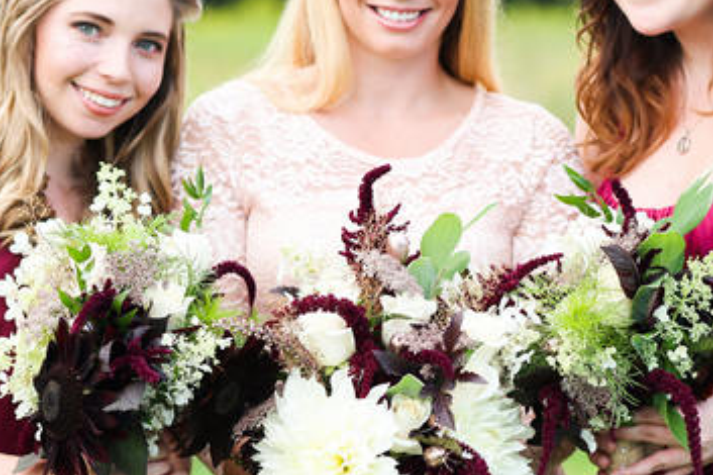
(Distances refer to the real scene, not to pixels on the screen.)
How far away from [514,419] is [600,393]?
7.6 inches

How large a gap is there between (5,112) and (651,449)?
1723 mm

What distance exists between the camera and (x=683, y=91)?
148 inches

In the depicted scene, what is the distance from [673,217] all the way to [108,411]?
4.10 feet

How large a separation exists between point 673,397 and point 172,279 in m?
1.07

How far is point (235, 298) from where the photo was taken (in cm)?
343

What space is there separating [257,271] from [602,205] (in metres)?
1.06

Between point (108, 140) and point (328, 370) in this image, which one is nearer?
point (328, 370)

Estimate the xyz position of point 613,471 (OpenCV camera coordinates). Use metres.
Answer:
(0.58, 0.53, 3.00)

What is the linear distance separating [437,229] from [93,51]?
3.31 ft

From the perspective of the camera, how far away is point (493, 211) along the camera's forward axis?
146 inches

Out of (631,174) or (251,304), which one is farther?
(631,174)

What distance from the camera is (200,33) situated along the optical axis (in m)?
15.9

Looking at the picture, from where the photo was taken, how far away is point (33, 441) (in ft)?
9.67

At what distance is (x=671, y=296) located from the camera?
9.01ft

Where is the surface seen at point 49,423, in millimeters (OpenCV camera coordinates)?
(-597, 361, 2655)

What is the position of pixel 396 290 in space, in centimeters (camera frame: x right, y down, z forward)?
(8, 11, 278)

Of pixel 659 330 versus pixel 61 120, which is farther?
pixel 61 120

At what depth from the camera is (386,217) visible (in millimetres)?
2911

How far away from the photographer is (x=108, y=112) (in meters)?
3.35

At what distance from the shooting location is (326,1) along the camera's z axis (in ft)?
12.8
